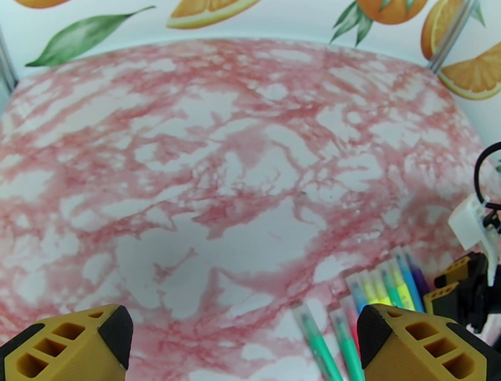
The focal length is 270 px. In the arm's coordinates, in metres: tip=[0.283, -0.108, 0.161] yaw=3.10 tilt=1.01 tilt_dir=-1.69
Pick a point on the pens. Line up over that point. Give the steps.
Pens: pixel (379, 290)
Where the gripper would land: (225, 329)
Error right in the picture ~ 0.167 m
Error up in the picture ~ 0.030 m
Picture right, in the arm's axes = (cos(yaw), sin(yaw)) = (cos(3.10), sin(3.10)) = (-0.999, 0.042)
Picture up, in the arm's axes = (-sin(yaw), cos(yaw)) = (-0.042, -0.999)
Move = error right * picture right + error up * picture up = 0.167 * (-0.999, 0.042) + 0.030 * (-0.042, -0.999) = (-0.168, -0.023) m
Target = tip + move = (0.283, -0.108) + (-0.168, -0.023) = (0.115, -0.131) m
Length of the move = sqrt((-0.168)**2 + (-0.023)**2) = 0.170 m
Already lined up (within 0.02 m)? 0.170 >= 0.02, so no
